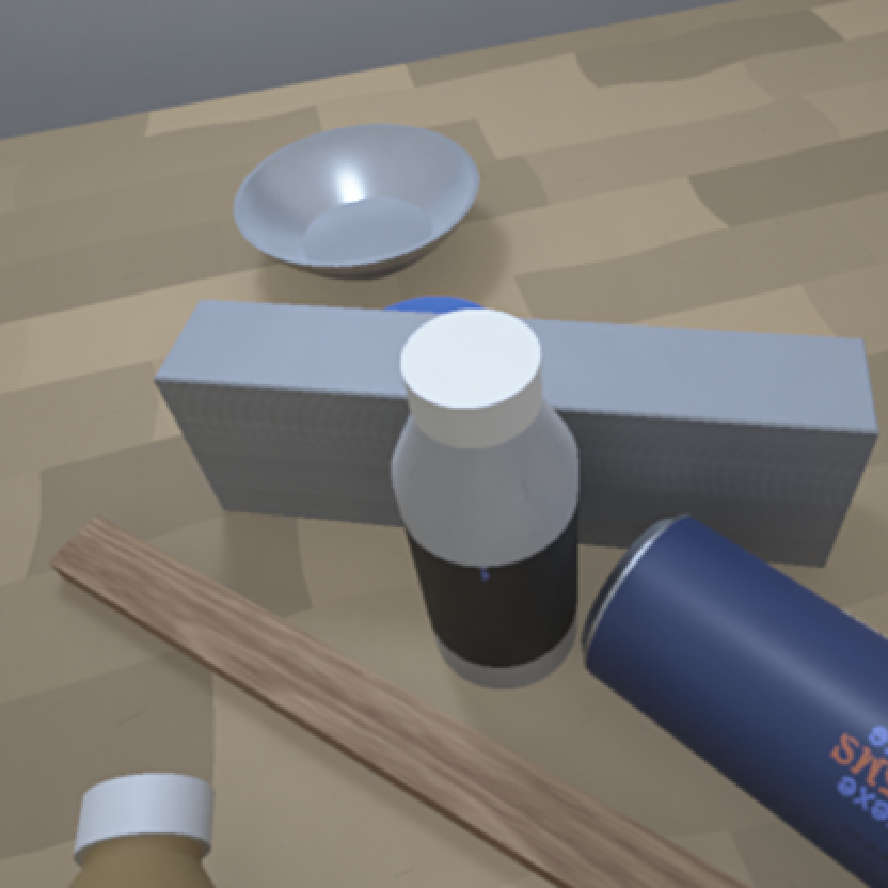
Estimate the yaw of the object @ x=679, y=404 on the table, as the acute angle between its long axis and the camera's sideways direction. Roughly 12 degrees.
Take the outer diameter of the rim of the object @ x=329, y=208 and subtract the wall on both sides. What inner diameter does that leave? Roughly 10.3 cm.
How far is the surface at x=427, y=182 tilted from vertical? Roughly 45 degrees.
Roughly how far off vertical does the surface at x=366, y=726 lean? Roughly 90 degrees.
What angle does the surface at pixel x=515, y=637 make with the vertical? Roughly 0 degrees.
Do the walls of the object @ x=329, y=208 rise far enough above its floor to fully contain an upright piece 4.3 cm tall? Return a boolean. False
